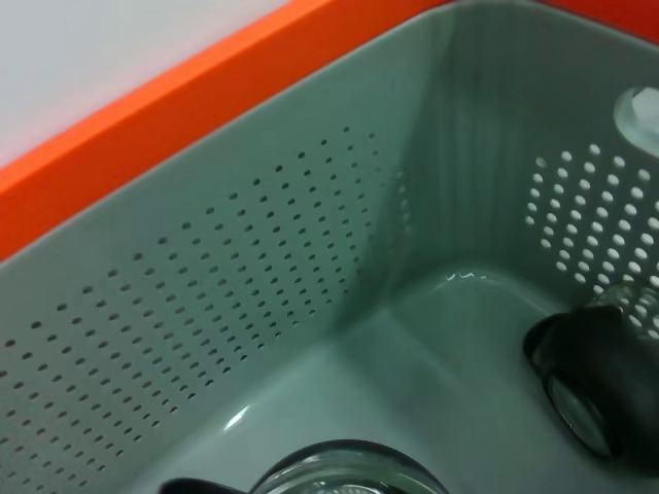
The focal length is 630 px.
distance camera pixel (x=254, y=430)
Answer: about 33.4 cm
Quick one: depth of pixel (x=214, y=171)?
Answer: about 22.0 cm
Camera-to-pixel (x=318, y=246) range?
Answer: about 28.9 cm
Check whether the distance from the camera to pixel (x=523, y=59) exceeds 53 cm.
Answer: no
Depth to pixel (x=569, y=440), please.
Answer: about 29.9 cm
